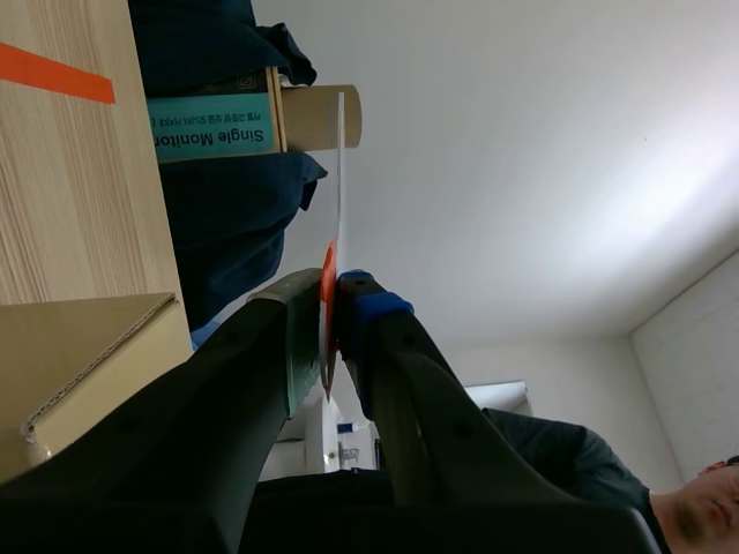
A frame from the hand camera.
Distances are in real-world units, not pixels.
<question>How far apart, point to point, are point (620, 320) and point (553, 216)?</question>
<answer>112 centimetres</answer>
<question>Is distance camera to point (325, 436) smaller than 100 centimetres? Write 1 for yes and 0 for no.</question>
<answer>0</answer>
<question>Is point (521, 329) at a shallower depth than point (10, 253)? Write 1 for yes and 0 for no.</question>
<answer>0</answer>
